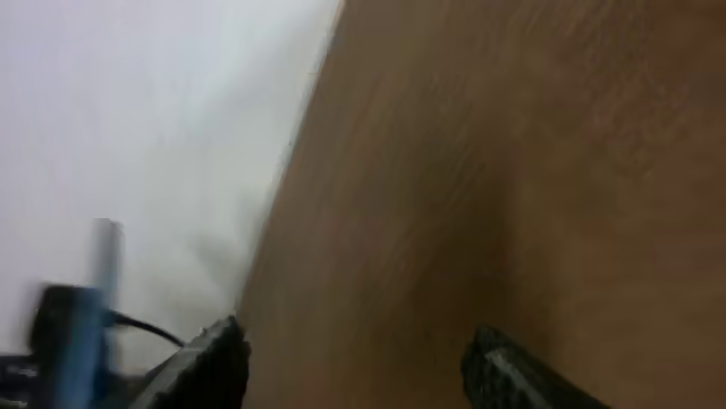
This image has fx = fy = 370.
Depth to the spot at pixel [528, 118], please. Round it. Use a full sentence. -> The depth of the spot at pixel [528, 118] is 19 cm.
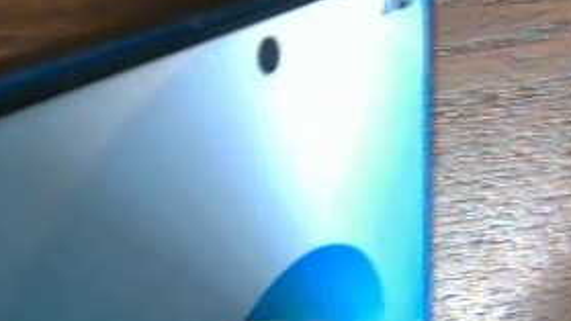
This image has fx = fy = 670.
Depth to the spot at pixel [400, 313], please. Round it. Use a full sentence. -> The depth of the spot at pixel [400, 313] is 10 cm.
